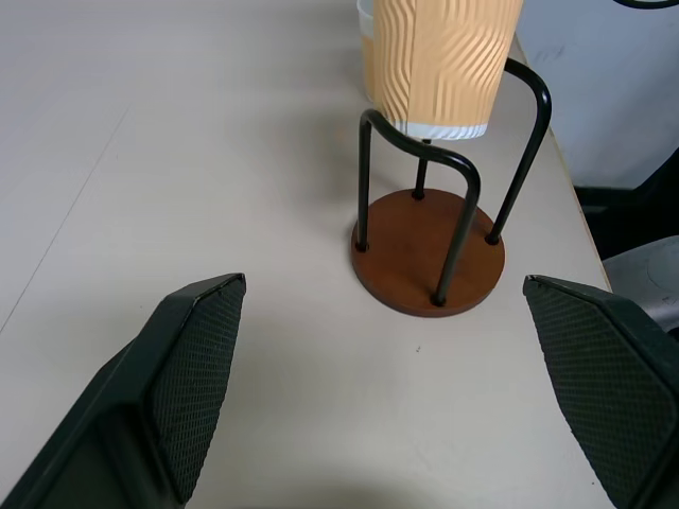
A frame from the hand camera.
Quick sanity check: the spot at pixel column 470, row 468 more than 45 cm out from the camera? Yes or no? no
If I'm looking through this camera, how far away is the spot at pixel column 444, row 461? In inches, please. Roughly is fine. 9 in
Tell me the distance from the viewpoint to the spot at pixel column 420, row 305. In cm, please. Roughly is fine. 26 cm
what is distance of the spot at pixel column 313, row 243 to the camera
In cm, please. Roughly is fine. 29 cm
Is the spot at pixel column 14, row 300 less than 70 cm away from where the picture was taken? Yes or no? yes
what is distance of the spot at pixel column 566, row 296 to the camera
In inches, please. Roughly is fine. 3 in
